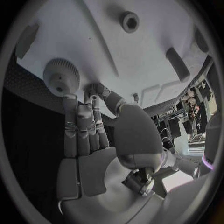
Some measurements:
Can you tell if the knurled gear at (x=61, y=77) is more than 12 cm away from the camera? (Y/N)
N
What's the distance to the spot at (x=59, y=104) from the camera position?
14.5 cm
What distance separates the spot at (x=61, y=89) from the camera?
7.3 cm
What's the distance from my viewpoint to the spot at (x=68, y=85)?
7.4 cm
